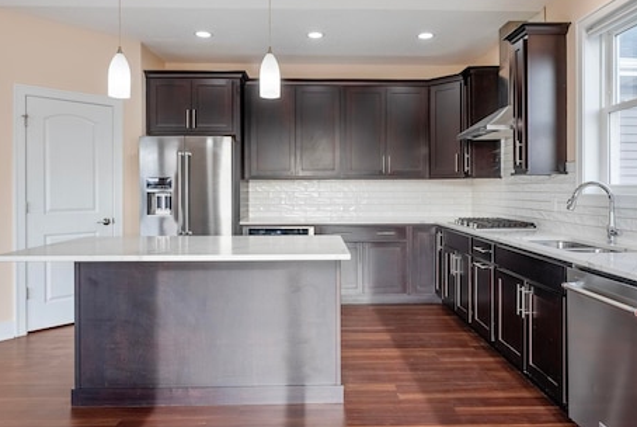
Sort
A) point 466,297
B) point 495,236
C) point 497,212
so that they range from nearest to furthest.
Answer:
point 495,236 → point 466,297 → point 497,212

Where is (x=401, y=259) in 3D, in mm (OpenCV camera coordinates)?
(876, 472, 4855)

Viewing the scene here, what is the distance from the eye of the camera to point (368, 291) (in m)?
4.87

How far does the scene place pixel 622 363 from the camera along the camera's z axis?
193 centimetres

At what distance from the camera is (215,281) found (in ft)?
8.87

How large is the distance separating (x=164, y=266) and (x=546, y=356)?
7.33ft

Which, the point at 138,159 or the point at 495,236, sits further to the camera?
the point at 138,159

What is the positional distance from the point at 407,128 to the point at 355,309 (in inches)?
80.3

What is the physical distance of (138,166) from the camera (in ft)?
14.9

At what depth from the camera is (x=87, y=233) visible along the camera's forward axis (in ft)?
14.4

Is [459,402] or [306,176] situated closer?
[459,402]

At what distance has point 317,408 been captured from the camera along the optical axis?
2.65 meters

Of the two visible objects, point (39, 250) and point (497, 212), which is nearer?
point (39, 250)

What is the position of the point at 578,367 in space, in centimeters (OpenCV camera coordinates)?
(127, 75, 227)

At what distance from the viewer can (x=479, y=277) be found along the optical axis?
3.65 meters

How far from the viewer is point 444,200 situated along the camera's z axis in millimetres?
5425

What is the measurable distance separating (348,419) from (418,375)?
29.2 inches

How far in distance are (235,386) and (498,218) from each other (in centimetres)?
309

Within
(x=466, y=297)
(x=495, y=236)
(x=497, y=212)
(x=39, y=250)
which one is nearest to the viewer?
(x=39, y=250)

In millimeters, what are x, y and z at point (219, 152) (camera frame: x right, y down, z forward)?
(-936, -583, 4399)

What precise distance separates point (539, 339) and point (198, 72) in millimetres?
3879

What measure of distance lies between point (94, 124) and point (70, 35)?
2.64ft

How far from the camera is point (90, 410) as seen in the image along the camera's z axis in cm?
267
